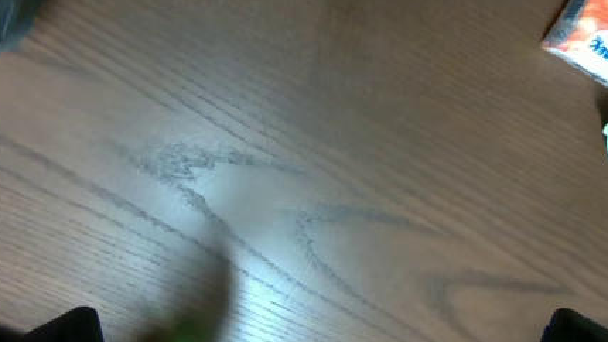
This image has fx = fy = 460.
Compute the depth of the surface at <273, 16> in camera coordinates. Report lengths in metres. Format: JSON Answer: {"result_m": 0.281}
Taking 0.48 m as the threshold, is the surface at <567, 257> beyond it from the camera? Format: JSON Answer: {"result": false}
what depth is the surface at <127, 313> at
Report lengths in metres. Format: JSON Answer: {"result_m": 0.341}
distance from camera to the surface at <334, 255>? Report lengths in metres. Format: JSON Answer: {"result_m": 0.326}
